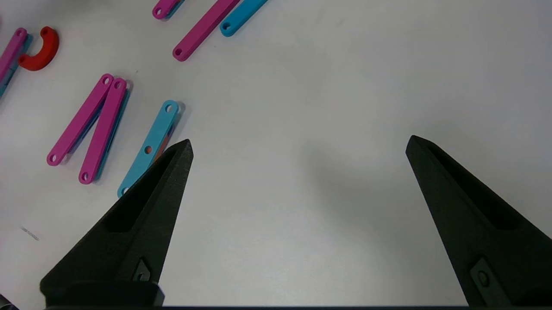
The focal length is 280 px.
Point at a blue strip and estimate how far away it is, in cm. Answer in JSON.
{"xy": [234, 20], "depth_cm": 31.0}
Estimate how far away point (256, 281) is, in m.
0.252
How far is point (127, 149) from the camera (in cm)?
32.1
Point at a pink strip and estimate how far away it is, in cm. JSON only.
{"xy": [87, 112], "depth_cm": 33.2}
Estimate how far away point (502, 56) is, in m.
0.243
